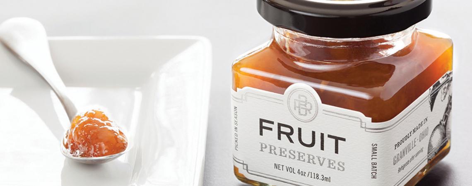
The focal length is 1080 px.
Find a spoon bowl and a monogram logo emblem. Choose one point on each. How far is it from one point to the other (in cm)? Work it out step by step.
Spoon bowl: at (91, 158), depth ≈ 37.7 cm
Monogram logo emblem: at (302, 105), depth ≈ 33.3 cm
Offset across the image ≈ 7.3 cm
Depth offset = 37.7 - 33.3 = 4.4 cm
Distance = √(offset across the image² + depth offset²) = √(7.3² + 4.4²) = 8.5 cm
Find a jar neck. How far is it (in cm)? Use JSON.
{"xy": [343, 45], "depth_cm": 33.2}
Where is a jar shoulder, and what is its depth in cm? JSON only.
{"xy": [353, 78], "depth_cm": 32.7}
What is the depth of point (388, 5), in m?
0.320
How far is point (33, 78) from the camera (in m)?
0.450
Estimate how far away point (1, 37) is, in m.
0.463
